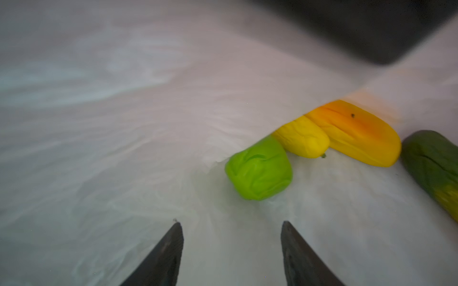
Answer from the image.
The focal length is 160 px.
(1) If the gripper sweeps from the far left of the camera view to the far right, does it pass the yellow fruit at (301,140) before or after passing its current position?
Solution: after
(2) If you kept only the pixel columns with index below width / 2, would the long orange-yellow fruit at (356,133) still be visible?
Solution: no
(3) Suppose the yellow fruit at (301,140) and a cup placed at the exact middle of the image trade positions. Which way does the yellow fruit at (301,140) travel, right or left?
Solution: left
